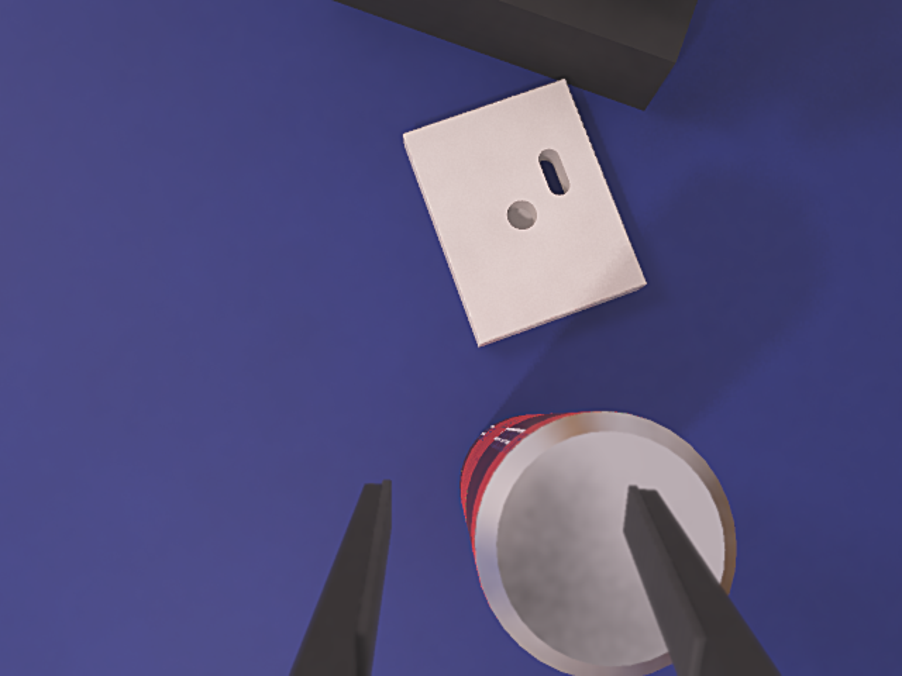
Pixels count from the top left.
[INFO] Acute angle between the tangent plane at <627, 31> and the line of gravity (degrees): 90 deg
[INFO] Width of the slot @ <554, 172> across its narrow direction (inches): 0.3 inches
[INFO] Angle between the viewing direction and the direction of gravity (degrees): 7 deg
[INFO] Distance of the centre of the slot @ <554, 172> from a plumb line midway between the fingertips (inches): 4.5 inches
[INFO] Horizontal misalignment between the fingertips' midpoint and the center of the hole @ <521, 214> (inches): 3.7 inches
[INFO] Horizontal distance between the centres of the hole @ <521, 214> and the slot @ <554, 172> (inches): 0.8 inches
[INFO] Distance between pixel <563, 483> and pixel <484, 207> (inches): 6.1 inches
